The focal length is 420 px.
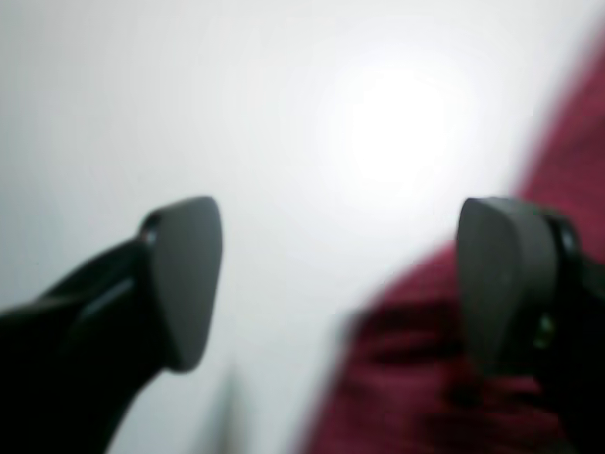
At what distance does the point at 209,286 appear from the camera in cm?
9.9

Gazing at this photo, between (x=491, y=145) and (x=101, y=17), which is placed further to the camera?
(x=101, y=17)

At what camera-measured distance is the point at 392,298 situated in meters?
0.161

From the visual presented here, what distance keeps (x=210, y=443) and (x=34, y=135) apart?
180 millimetres

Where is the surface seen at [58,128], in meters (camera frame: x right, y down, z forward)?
(-0.125, -0.050, 0.232)

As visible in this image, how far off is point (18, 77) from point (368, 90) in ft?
0.633

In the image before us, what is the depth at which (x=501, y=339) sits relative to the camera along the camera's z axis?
0.243 feet

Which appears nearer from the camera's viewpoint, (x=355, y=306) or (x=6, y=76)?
(x=355, y=306)

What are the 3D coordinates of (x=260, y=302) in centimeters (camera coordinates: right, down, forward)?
(-1.7, 3.2, 17.8)

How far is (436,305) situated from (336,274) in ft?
0.140

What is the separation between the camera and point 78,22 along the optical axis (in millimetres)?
254

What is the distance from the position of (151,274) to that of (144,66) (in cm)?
19.0

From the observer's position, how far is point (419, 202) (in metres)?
0.177

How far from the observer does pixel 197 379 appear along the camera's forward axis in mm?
173

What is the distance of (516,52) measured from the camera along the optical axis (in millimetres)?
192

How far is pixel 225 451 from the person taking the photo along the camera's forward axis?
0.162 meters

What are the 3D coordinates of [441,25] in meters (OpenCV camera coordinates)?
(0.068, -0.099, 0.205)

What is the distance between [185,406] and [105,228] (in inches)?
3.57

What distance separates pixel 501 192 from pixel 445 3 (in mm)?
104

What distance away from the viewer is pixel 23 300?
0.202 metres

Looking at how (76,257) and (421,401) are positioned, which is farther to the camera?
(76,257)
